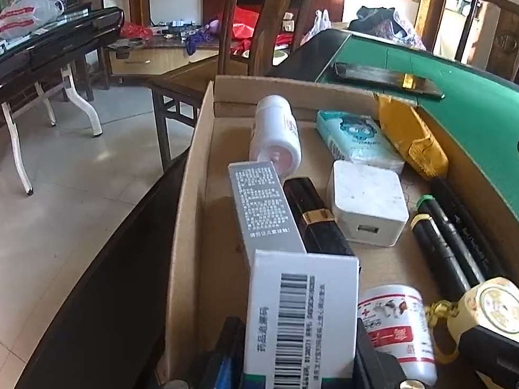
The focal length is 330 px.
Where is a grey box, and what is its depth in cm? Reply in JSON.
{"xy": [265, 219], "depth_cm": 15.6}
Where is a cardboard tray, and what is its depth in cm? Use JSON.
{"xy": [209, 277], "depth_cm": 16.3}
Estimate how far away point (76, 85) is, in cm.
192.1
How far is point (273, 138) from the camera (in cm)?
19.4
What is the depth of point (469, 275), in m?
0.171
